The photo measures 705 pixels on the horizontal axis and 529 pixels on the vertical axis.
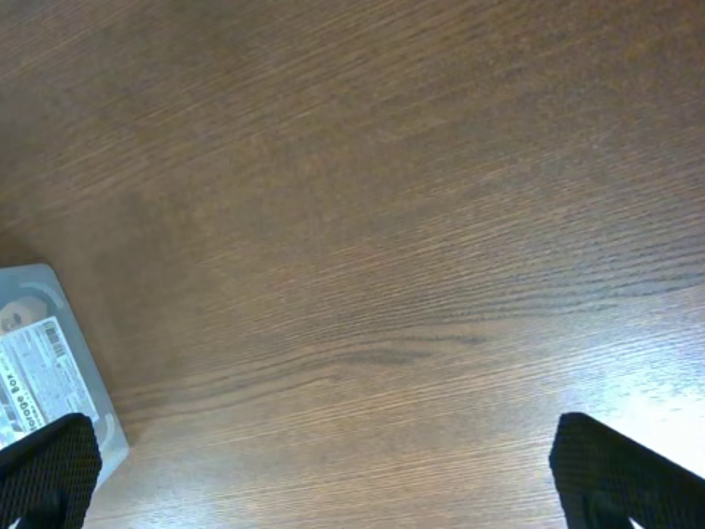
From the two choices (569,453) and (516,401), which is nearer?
(569,453)

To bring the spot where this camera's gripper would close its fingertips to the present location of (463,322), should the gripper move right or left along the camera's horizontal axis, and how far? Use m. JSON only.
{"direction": "right", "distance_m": 0.076}

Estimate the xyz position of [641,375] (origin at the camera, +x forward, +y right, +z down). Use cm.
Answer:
(29.3, 17.0, 6.6)

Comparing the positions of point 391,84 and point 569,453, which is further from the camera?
point 391,84

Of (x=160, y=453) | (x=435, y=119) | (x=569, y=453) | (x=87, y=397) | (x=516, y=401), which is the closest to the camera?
(x=569, y=453)

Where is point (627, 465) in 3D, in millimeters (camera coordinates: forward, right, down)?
(75, 42, 30)

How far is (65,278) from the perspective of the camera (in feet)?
1.130

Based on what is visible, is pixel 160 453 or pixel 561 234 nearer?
pixel 561 234

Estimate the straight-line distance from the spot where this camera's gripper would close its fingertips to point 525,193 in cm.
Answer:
23.1

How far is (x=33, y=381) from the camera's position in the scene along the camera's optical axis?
0.952 ft

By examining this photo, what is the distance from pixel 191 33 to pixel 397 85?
0.137 meters

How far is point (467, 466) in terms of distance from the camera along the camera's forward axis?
0.321 m

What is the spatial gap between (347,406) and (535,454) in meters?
0.124

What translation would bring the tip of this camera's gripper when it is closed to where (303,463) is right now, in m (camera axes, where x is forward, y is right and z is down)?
(0.246, -0.029, 0.108)

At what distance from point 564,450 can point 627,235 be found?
0.226 m

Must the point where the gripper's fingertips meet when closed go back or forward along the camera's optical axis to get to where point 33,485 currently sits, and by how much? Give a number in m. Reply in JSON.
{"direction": "back", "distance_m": 0.023}

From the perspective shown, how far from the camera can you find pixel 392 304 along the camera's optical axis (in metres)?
0.309

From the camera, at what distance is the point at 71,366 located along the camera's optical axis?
32.6 cm

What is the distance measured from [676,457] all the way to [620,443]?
281 mm

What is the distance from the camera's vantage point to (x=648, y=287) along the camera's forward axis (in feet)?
0.931

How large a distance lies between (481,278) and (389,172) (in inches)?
3.35

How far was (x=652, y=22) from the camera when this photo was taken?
26.0 cm

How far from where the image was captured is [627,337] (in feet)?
0.954

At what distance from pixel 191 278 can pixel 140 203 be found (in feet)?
0.209

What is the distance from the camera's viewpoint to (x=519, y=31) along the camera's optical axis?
269 millimetres

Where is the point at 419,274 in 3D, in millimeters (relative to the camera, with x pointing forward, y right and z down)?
(303, 41, 6)

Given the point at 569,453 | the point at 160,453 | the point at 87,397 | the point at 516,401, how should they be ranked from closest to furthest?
the point at 569,453, the point at 516,401, the point at 87,397, the point at 160,453
